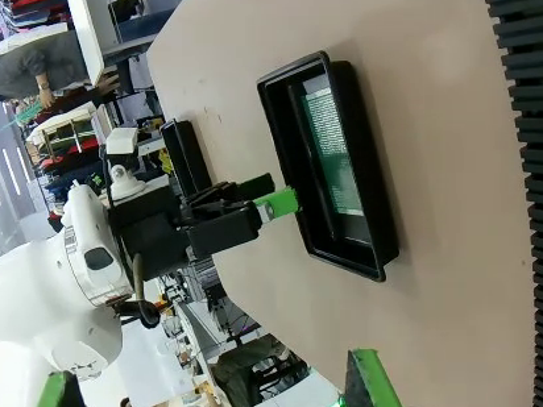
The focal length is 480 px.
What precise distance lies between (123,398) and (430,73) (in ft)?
9.229

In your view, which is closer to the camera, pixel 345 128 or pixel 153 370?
pixel 345 128

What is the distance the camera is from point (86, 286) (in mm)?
406

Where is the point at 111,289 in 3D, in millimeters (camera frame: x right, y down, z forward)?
(-147, 78, 417)

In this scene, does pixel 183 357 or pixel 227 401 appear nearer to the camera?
pixel 183 357

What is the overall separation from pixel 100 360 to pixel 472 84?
420 mm

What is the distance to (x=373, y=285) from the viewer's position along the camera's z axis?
45.9cm

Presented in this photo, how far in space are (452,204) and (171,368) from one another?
98.65 inches

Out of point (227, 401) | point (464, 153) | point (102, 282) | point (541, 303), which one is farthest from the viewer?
point (227, 401)

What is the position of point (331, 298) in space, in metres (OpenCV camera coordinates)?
(0.073, 0.113, 0.564)

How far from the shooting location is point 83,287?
0.406 metres

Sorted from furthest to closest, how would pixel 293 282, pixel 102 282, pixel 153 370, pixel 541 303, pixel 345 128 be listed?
1. pixel 153 370
2. pixel 293 282
3. pixel 102 282
4. pixel 345 128
5. pixel 541 303

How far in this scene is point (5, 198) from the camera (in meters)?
6.300

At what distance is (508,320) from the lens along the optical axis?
296mm

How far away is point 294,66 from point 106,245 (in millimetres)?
220

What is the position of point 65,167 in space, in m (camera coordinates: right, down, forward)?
(-1.773, -0.333, 3.856)

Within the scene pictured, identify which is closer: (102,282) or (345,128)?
(345,128)

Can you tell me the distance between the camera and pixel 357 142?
1.210ft

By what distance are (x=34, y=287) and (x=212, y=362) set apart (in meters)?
2.332

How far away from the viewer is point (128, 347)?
2.622 m

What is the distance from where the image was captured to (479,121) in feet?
0.886

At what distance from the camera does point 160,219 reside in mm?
440

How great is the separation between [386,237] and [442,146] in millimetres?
104
